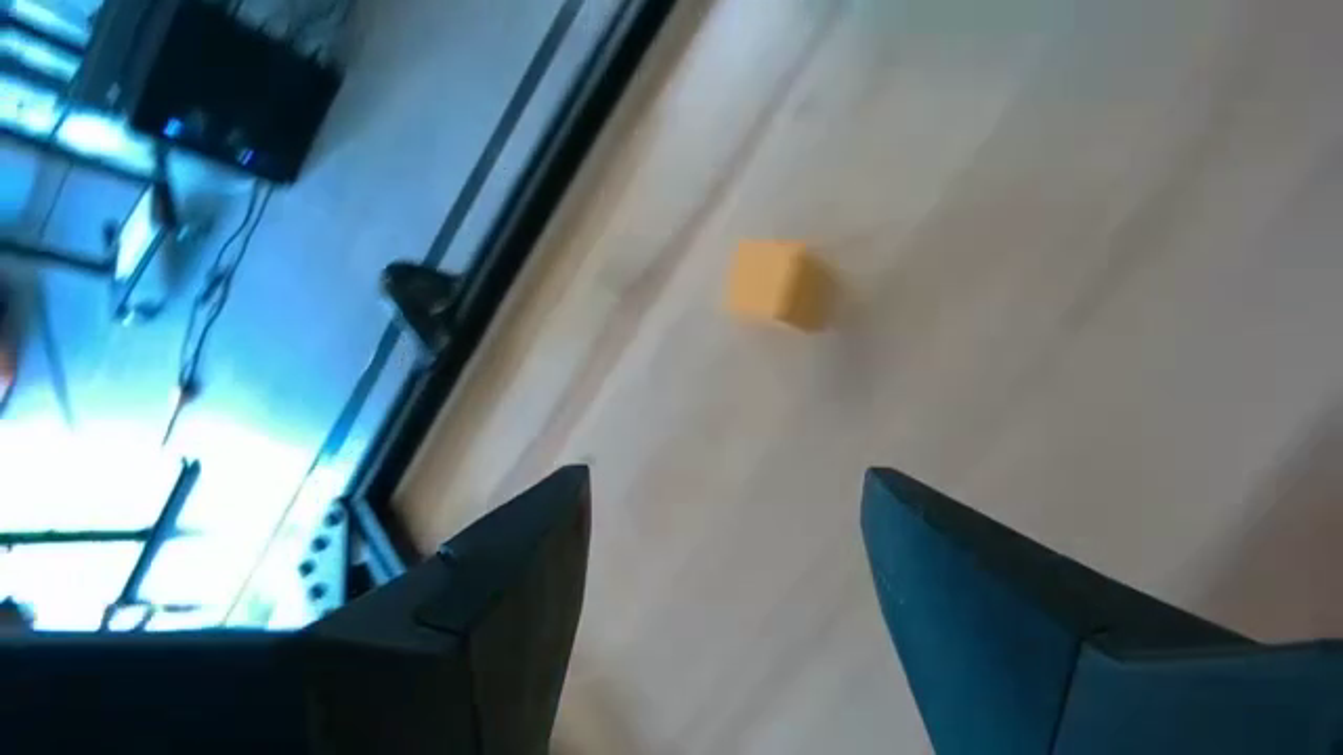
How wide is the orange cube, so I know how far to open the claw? 0.045 m
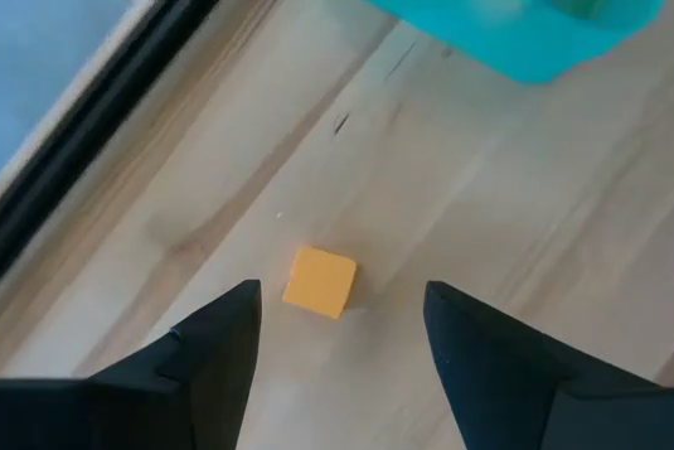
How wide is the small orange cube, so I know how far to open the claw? 0.031 m
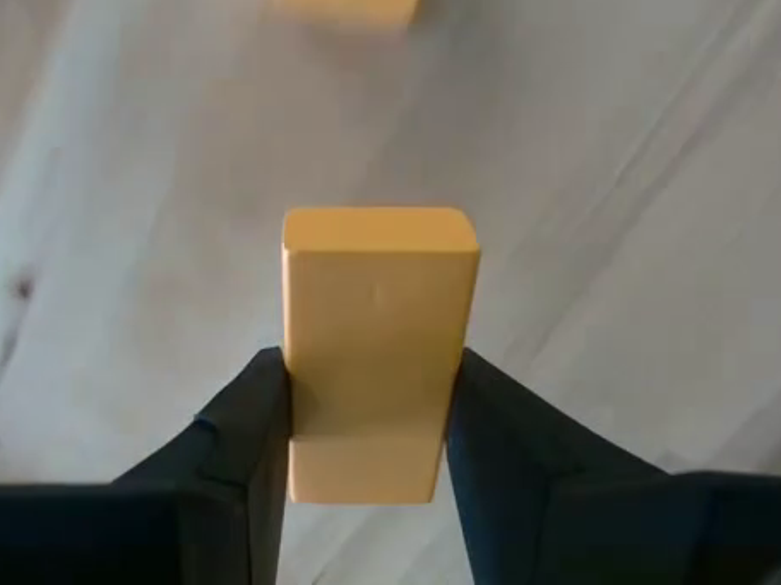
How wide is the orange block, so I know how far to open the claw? 0.029 m
